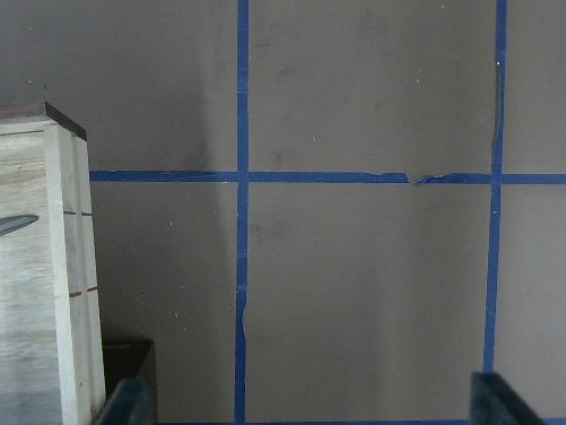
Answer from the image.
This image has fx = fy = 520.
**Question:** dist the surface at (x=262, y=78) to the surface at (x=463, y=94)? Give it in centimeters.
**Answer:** Around 18.7 cm.

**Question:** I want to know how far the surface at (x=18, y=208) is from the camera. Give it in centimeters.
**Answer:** Looks like 36.6 cm.

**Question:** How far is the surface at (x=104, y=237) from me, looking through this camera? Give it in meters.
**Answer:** It's roughly 0.479 m from the lens.

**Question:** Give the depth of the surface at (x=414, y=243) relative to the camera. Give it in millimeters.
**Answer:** Depth: 499 mm.

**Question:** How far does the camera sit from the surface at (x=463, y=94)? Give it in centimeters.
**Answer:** Around 48.8 cm.

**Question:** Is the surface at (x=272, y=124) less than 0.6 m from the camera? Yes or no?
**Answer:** Yes.

